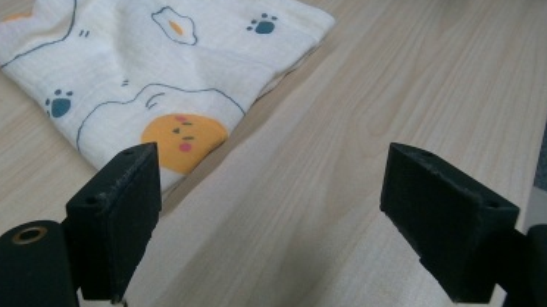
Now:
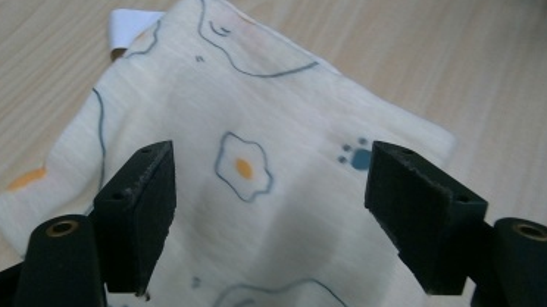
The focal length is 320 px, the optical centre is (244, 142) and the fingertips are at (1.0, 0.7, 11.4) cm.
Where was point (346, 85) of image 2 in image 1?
out of view
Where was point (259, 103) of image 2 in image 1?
out of view
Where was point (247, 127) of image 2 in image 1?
[184, 9]
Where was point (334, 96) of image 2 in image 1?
out of view
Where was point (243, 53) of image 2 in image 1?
out of view
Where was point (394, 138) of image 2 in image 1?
[289, 17]
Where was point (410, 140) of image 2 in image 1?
[300, 17]
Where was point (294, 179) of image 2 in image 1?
[212, 38]
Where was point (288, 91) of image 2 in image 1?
out of view
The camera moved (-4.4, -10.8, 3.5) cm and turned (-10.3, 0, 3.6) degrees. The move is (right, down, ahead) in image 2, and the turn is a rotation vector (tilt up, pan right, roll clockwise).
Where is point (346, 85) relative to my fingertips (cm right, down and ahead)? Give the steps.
In image 1: out of view, so can't triangulate
Estimated depth ≈ 14.4 cm
Right of the camera = (x - centre x) * depth / focal length = (346 - 244) * 14.4 / 320 = 4.6 cm
Down from the camera = (y - centre y) * depth / focal length = (85 - 142) * 14.4 / 320 = -2.6 cm
From the fingertips = (right, down, depth) - fingertips = (4.6, -2.6, 14.4) - (1.0, 0.7, 11.4) = (3.6, -3.3, 3.0) cm
Between the fingers? no
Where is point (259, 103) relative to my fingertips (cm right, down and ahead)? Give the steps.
In image 1: out of view, so can't triangulate
Estimated depth ≈ 14.8 cm
Right of the camera = (x - centre x) * depth / focal length = (259 - 244) * 14.8 / 320 = 0.7 cm
Down from the camera = (y - centre y) * depth / focal length = (103 - 142) * 14.8 / 320 = -1.8 cm
From the fingertips = (right, down, depth) - fingertips = (0.7, -1.8, 14.8) - (1.0, 0.7, 11.4) = (-0.3, -2.5, 3.4) cm
Between the fingers? no
